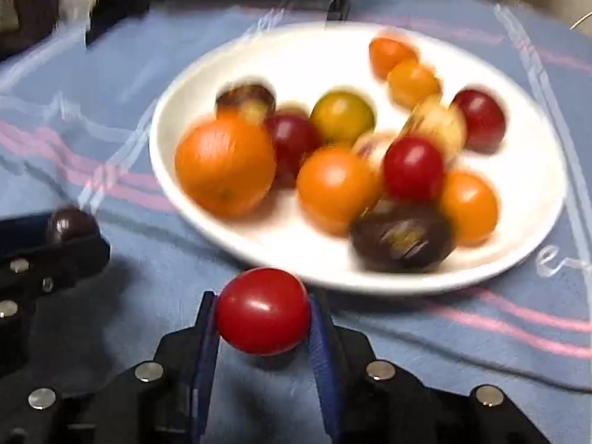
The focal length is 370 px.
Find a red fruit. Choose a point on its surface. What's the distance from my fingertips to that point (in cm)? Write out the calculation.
Where the fingertips would meet: at (268, 310), depth ≈ 12.9 cm
Red fruit: at (262, 311), depth ≈ 10.6 cm
Forward = object depth − fingertip depth = 10.6 − 12.9 = -2.3 cm
Right of the fingertips ≈ -0.2 cm
Down from the fingertips ≈ -0.6 cm
Straight-line distance = √(forward² + right² + down²) = √((-2.3)² + (-0.2)² + (-0.6)²) = 2.4 cm
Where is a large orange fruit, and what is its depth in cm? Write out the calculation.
Position in the image: (226, 163)
Opposite edges: (179, 184), (273, 150)
Apparent size = √((273 − 179)² + (184 − 150)²) = 100 px
Real size ≈ 4.3 cm
Depth = focal length × real size / apparent size = 370 × 4.3 / 100 = 15.9 cm
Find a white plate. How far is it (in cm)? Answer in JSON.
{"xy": [301, 61], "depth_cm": 28.7}
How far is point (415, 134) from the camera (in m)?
0.15
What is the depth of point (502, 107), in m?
0.19
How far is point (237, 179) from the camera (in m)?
0.15
